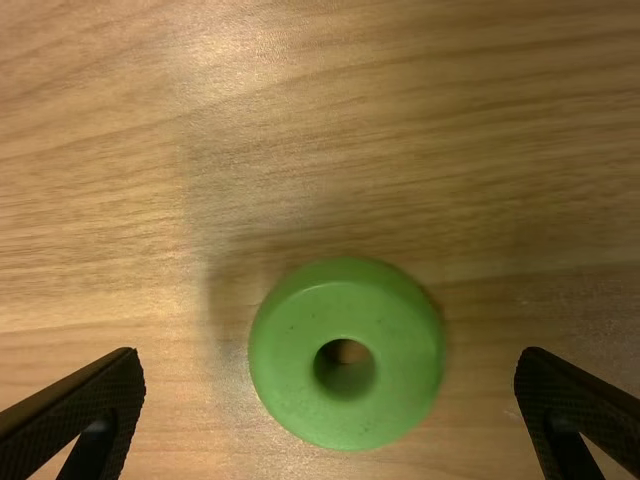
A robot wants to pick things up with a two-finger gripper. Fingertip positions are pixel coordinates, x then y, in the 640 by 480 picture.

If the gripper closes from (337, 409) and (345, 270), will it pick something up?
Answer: No

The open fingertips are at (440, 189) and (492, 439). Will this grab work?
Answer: No

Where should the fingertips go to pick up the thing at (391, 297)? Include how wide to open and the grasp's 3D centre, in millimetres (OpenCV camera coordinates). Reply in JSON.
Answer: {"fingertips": [[221, 330], [476, 356]], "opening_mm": 73, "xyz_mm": [6, 30, 112]}

